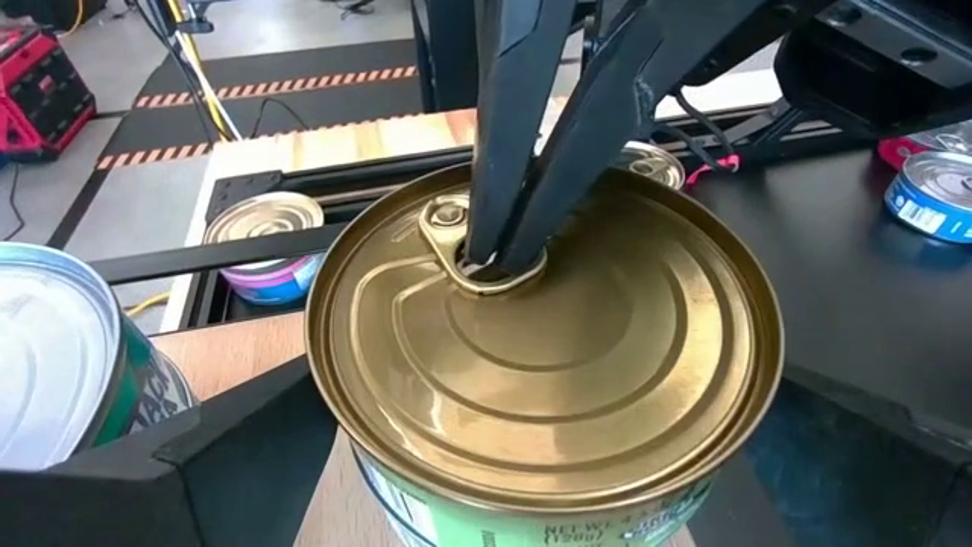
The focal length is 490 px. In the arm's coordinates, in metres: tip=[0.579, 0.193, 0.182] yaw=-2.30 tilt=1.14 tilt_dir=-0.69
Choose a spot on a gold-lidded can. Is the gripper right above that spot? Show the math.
Gold-lidded can: at (549, 350)
Going straight down, the gripper lands at: (535, 363)
Error right in the picture ~ 0.002 m
Error up in the picture ~ -0.006 m, ignoring height (the point only appears above the landing spot because of the viewpoint)
Picture right, in the arm's axes = (cos(yaw), sin(yaw)) = (cos(-2.30), sin(-2.30)) = (-0.666, -0.746)
Picture up, in the arm's axes = (-sin(yaw), cos(yaw)) = (0.746, -0.666)
Move = error right * picture right + error up * picture up = 0.002 * (-0.666, -0.746) + (-0.006) * (0.746, -0.666) = (-0.006, 0.003) m
New position = tip + move = (0.579, 0.193) + (-0.006, 0.003) = (0.573, 0.196) m
Distance to move = sqrt((-0.006)**2 + 0.003**2) = 0.007 m
Lined up (within 0.02 m)? 0.007 < 0.02, so yes
